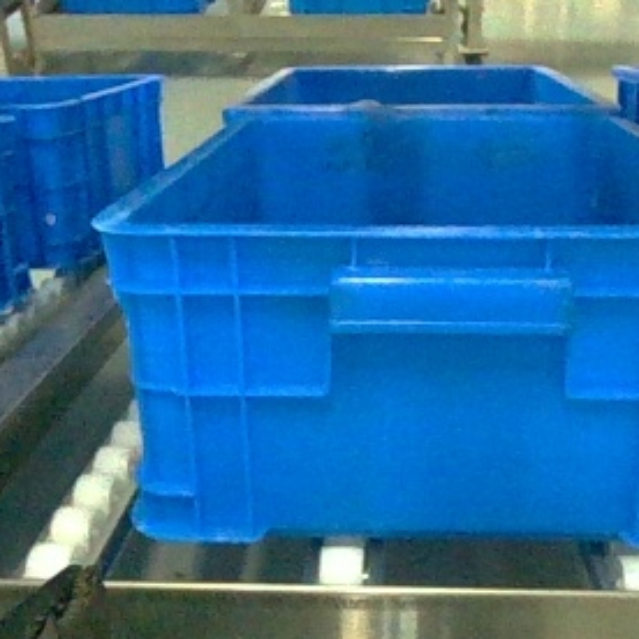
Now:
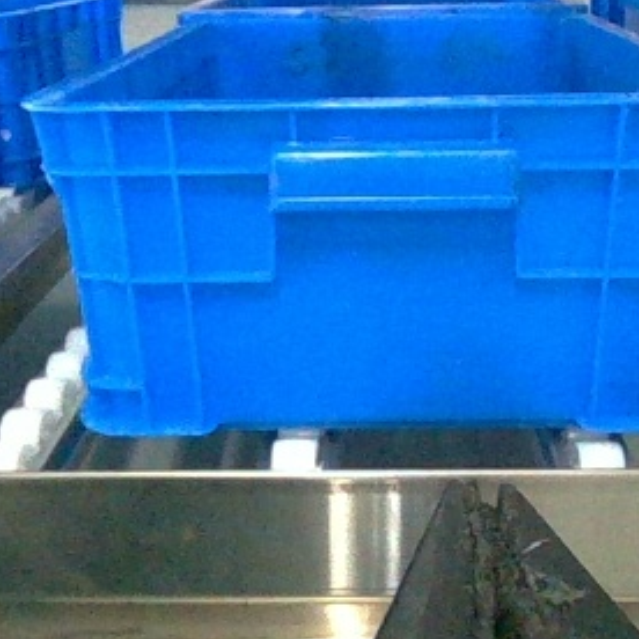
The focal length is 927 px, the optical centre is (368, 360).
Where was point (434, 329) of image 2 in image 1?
[482, 445]
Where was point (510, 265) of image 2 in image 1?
[559, 386]
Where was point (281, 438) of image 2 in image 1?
[327, 546]
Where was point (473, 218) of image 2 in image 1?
[524, 341]
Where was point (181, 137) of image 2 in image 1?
[244, 260]
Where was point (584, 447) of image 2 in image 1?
[627, 562]
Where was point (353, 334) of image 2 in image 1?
[403, 448]
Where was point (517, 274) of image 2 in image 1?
[566, 395]
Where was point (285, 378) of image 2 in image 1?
[336, 488]
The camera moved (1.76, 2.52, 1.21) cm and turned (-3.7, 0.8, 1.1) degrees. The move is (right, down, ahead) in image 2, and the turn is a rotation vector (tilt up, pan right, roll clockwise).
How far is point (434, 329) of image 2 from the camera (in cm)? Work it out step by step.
Match in image 1: (482, 445)
Lens distortion: small
With the camera's turn undone = (482, 445) rotated by (3.7, -0.8, -1.1) degrees = (470, 383)
Parallax in y = 383 - 329 = 54 px
Pixels from centre = 383 - 360 = 23 px
Depth = (focal length * move down - pixels from centre * move ahead) / parallax = (927 * 2.52 - 23 * 1.21) / 54 = (2336.04 - 27.83) / 54 = 2308.21 / 54 = 42.7 cm
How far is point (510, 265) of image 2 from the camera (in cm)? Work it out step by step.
Match in image 1: (559, 386)
Lens distortion: small
With the camera's turn undone = (559, 386) rotated by (3.7, -0.8, -1.1) degrees = (546, 323)
Parallax in y = 323 - 265 = 58 px
Pixels from centre = 323 - 360 = -37 px
Depth = (focal length * move down - pixels from centre * move ahead) / parallax = (927 * 2.52 - (-37) * 1.21) / 58 = (2336.04 - (-44.77)) / 58 = 2380.81 / 58 = 41.0 cm
